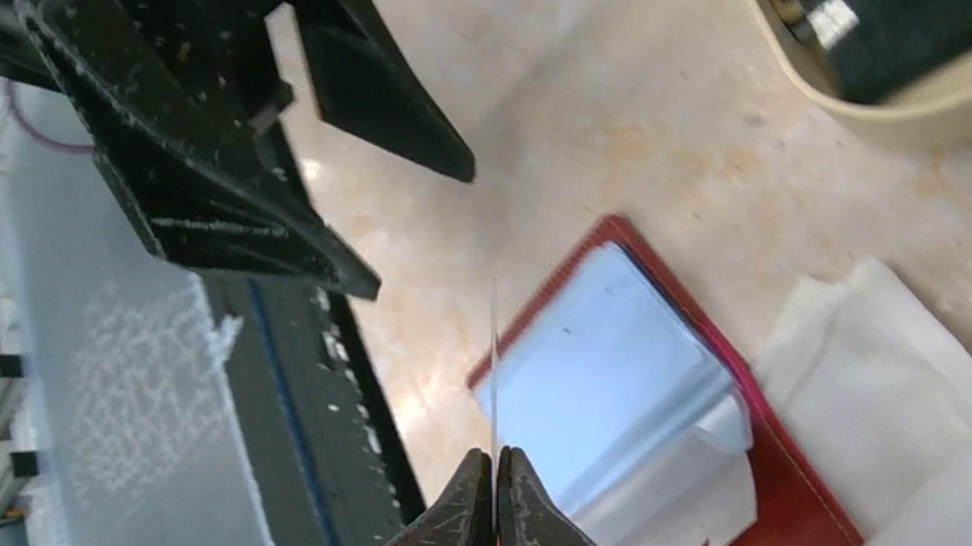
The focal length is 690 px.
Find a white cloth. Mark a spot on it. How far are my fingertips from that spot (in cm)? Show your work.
Where the fingertips would meet: pixel (498, 464), depth ≈ 14.9 cm
White cloth: pixel (886, 400), depth ≈ 19.6 cm
Forward = object depth - fingertip depth = 19.6 - 14.9 = 4.7 cm
Right of the fingertips ≈ 11.1 cm
Down from the fingertips ≈ -1.2 cm
Distance = sqrt(forward^2 + right^2 + down^2) = sqrt(4.7^2 + 11.1^2 + (-1.2)^2) = 12.1 cm
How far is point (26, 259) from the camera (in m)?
0.760
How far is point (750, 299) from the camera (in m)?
0.233
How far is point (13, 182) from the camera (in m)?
0.796
